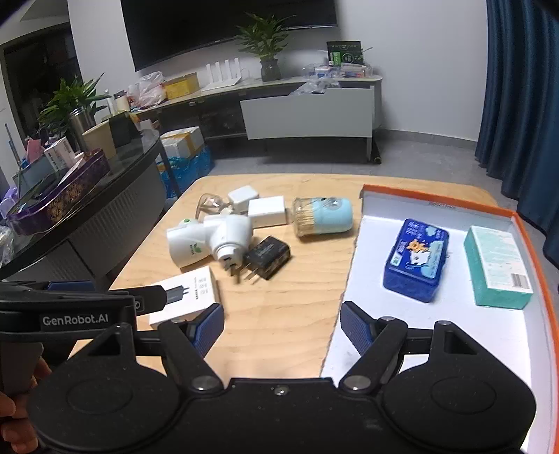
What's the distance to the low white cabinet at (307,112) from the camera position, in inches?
About 41.1 in.

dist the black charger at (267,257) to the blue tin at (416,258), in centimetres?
The distance is about 15.9 cm.

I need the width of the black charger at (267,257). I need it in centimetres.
I'd estimate 3.7 cm.

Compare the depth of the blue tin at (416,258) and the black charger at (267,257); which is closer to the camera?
Should be the blue tin.

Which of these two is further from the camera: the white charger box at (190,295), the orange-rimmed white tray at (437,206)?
The orange-rimmed white tray is farther.

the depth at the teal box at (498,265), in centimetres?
Looks like 21.1 cm.

